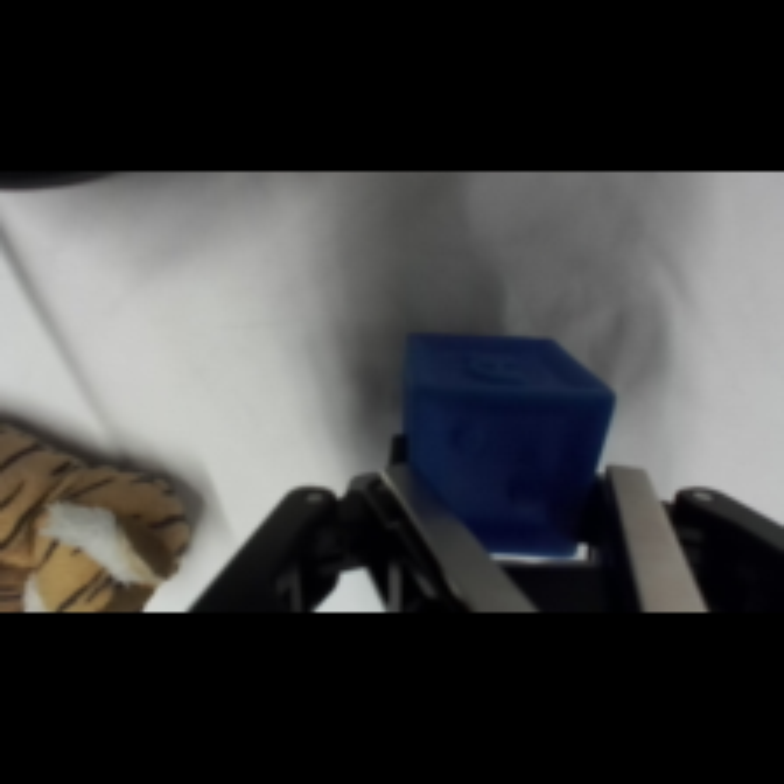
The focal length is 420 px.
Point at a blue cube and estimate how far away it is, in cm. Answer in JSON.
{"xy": [509, 435], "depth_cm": 11.3}
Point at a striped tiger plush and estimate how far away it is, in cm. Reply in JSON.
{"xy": [75, 537], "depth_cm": 14.9}
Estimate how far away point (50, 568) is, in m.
0.15
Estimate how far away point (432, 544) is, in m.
0.08
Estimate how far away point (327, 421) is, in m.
0.18
